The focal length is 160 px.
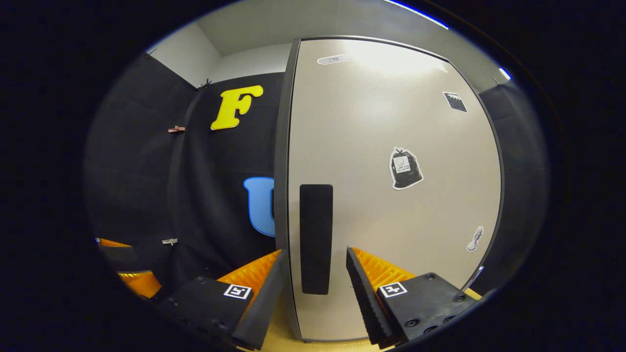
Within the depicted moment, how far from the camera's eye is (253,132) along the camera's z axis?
68.8 centimetres

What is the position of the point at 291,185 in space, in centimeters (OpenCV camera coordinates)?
(-2.7, 0.6, 17.7)

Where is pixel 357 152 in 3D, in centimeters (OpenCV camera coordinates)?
(4.9, -3.6, 17.2)

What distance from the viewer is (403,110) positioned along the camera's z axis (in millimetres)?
171

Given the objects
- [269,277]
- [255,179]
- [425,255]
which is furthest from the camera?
[255,179]

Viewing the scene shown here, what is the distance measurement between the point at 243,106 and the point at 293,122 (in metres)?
0.764

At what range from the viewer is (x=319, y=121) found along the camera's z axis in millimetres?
181

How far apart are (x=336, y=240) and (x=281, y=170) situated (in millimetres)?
111

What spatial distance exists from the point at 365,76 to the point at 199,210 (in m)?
0.879

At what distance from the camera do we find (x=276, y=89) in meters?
0.717

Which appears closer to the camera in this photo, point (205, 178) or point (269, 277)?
point (269, 277)

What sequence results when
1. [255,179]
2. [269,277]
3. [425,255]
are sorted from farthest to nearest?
[255,179], [425,255], [269,277]

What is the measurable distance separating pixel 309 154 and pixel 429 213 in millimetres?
174

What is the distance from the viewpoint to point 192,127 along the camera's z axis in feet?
2.416

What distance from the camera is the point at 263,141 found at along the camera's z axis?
26.48 inches

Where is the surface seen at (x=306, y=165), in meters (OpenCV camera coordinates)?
(-0.009, -0.018, 0.177)

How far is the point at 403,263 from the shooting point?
15.1 cm

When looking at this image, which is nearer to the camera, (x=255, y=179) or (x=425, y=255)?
(x=425, y=255)

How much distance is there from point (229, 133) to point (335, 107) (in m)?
0.729

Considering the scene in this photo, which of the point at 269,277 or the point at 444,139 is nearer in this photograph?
the point at 269,277

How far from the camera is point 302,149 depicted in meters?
0.180

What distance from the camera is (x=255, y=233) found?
57.9 centimetres

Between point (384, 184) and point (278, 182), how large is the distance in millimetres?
124
